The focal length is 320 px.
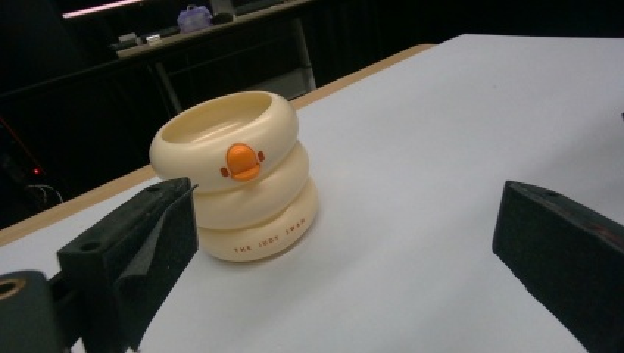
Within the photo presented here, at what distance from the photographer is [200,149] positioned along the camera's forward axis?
0.594 feet

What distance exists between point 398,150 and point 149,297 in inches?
10.96

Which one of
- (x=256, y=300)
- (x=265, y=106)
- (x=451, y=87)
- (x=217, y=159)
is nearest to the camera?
(x=217, y=159)

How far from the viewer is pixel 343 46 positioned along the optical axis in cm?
222.0

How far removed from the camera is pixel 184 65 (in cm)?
155.3

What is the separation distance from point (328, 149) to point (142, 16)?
4.618ft

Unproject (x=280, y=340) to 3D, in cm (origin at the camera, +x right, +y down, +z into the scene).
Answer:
(-1.7, 9.2, 17.7)

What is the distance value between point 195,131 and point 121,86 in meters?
1.58

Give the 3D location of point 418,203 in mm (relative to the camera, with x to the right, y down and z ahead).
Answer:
(83, 21, 245)

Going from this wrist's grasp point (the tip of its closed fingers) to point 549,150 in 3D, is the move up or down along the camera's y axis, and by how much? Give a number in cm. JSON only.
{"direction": "up", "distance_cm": 2.8}

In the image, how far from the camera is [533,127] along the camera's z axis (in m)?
0.30

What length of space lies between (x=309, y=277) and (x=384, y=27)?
4.752 ft

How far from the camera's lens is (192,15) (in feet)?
3.76

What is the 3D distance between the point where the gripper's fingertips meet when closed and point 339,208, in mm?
150

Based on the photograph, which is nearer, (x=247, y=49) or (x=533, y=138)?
(x=533, y=138)

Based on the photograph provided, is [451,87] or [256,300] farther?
[451,87]

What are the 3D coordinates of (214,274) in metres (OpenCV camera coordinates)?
(-0.070, 0.071, 0.230)

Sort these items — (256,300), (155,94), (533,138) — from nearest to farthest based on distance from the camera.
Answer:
(256,300), (533,138), (155,94)

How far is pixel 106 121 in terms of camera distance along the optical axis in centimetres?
139.6

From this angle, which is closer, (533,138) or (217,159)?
(217,159)

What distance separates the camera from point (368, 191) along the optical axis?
0.890ft

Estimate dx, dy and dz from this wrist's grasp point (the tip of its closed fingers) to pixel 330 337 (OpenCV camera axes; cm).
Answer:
(0.0, 8.1, 6.0)

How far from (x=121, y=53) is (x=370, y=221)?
1.21 meters

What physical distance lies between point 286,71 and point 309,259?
5.712 ft

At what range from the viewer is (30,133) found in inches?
57.56

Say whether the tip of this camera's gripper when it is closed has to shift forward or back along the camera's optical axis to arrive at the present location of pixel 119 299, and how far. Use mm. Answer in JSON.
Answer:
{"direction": "back", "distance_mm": 53}

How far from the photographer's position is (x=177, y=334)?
0.638 ft
